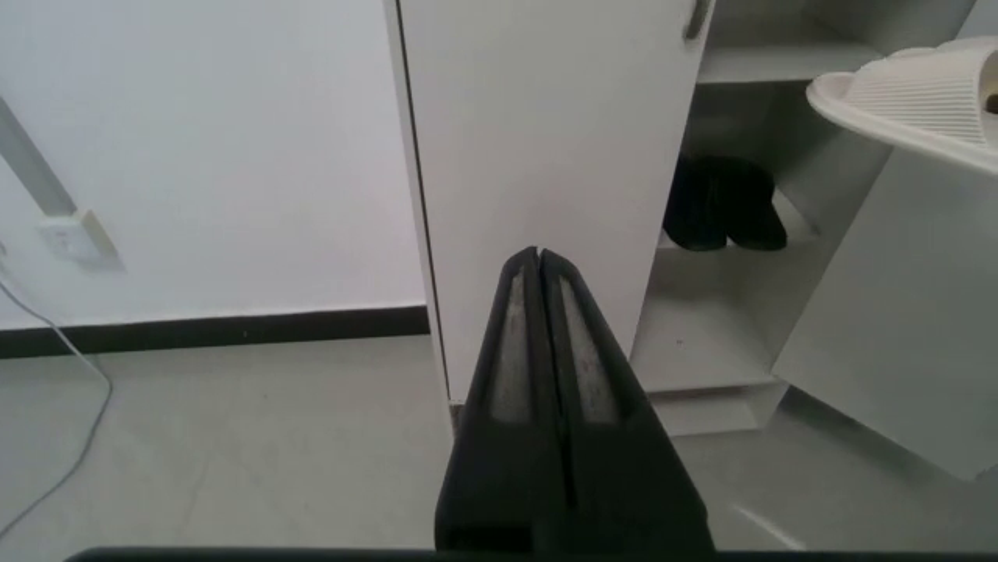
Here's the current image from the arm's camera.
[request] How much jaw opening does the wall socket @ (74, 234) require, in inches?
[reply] about 3.1 inches
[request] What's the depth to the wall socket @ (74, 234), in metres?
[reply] about 0.723 metres
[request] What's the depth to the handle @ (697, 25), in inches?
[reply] about 14.7 inches
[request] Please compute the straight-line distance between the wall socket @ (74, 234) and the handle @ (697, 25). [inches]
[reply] about 32.8 inches
